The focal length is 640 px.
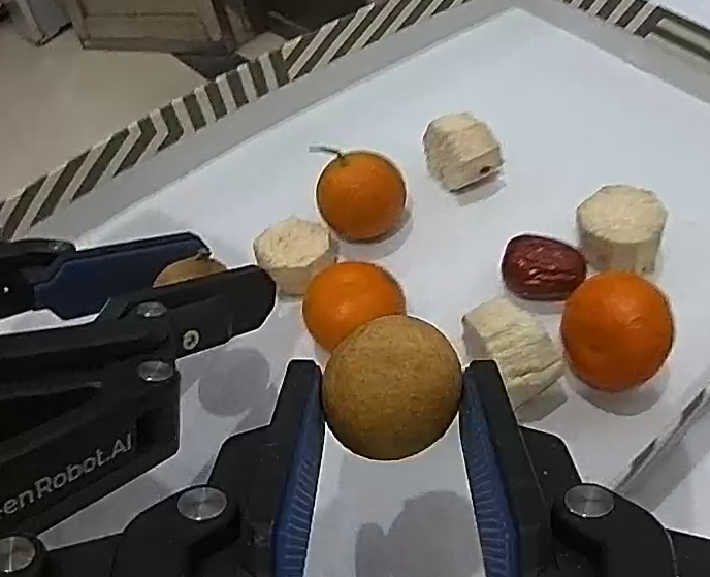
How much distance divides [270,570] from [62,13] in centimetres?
290.7

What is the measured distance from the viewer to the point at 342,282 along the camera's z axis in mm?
191

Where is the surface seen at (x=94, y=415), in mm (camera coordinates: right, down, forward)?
(-44, 22, 100)

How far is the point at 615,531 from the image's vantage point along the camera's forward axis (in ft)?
0.239

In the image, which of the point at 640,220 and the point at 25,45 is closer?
the point at 640,220

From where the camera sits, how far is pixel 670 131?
0.796 feet

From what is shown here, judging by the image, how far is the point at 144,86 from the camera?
6.435ft

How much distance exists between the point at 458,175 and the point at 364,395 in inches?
5.53

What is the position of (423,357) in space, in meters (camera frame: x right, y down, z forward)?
(0.012, 0.012, 0.113)

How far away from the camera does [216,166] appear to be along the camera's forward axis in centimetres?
28.1

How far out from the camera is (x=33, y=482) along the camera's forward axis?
0.287 ft

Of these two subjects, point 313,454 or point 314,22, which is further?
point 314,22

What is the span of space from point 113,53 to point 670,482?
8.088ft

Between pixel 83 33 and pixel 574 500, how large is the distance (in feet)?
8.783

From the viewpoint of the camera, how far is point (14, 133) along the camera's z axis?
197.1cm

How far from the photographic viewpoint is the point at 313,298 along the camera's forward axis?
0.634 ft

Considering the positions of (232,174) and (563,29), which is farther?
(563,29)

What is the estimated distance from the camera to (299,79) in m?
0.284

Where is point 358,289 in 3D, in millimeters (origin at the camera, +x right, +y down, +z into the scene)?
(1, 0, 189)

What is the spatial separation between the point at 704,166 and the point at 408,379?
0.186 metres

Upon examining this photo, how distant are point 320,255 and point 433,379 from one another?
4.35 inches

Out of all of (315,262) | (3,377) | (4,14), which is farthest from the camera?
(4,14)

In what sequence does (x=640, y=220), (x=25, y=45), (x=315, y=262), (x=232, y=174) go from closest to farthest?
(x=640, y=220) < (x=315, y=262) < (x=232, y=174) < (x=25, y=45)
